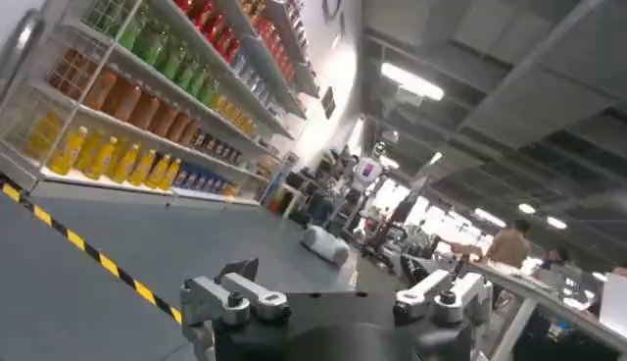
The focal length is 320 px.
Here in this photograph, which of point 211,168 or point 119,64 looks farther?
point 211,168

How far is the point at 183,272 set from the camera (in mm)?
1513

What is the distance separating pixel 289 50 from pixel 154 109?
1.841 m

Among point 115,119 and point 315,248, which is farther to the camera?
point 315,248

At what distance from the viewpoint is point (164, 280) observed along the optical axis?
4.342ft

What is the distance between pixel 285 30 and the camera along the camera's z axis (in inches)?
113.26

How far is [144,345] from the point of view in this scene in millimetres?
888

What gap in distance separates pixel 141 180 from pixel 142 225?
43.0 centimetres

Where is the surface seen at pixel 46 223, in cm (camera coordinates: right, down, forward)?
(-103.4, 14.6, 121.1)

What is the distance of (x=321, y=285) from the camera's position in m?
2.998

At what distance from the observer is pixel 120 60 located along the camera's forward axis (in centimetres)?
154.4

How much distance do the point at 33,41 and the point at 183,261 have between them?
1.210 metres

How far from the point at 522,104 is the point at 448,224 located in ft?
13.100

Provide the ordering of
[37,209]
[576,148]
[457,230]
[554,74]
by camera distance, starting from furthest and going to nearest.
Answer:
[457,230], [576,148], [554,74], [37,209]

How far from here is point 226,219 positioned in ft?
10.911

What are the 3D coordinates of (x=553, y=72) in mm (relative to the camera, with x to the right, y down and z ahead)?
(2930, -1392, 3901)

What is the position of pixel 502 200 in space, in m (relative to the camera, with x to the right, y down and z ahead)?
(4.826, 0.402, 8.228)

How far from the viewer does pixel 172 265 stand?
1511mm

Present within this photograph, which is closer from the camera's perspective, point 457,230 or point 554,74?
point 554,74

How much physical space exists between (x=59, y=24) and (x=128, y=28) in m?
0.290

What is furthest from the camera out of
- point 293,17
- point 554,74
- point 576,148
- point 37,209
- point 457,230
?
point 457,230

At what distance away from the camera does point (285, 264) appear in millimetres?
2947

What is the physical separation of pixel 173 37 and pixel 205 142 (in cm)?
106.6
